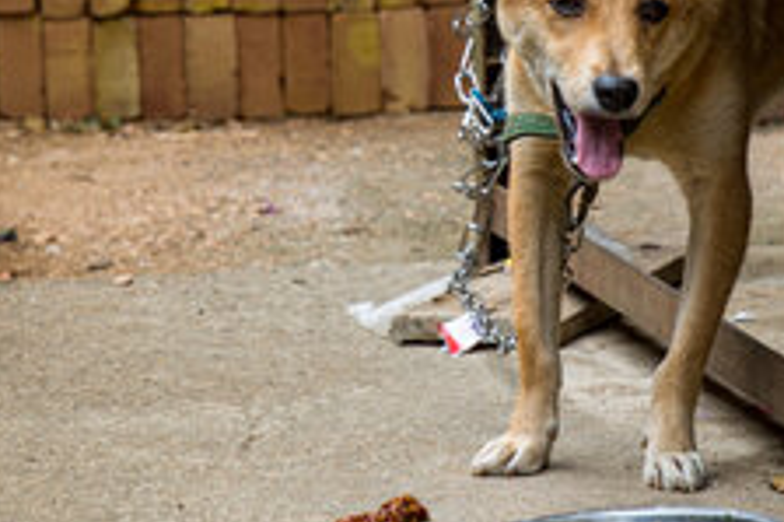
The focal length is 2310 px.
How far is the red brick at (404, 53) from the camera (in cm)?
879.7
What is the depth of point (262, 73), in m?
8.758
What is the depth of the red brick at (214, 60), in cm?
875.8
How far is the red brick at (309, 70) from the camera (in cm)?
877.7
